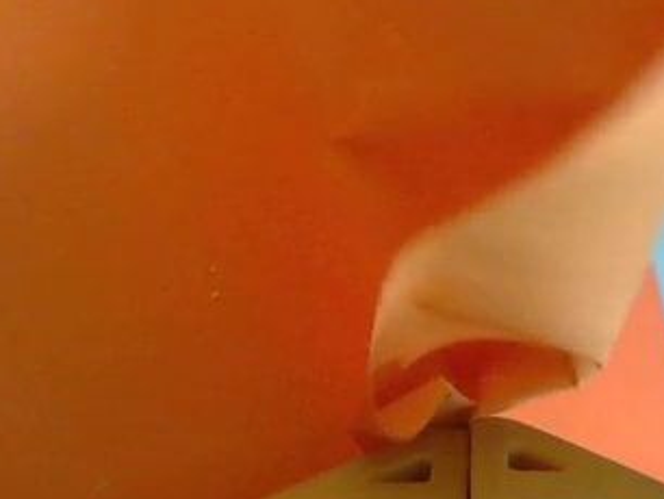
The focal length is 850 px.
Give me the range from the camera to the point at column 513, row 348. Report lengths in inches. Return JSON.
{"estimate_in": 3.3}
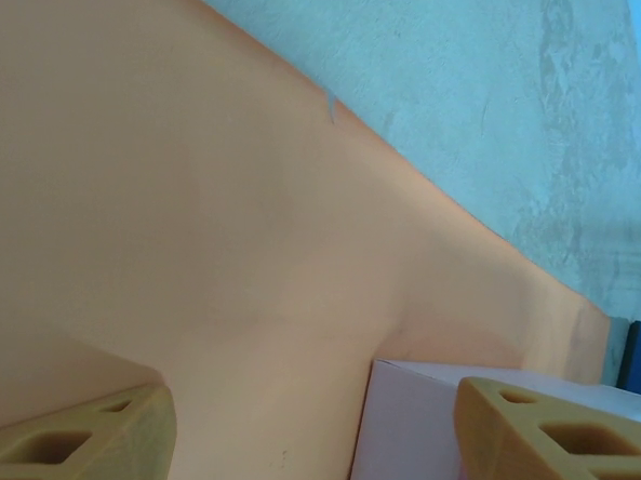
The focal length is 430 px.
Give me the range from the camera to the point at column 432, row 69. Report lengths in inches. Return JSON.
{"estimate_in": 6.7}
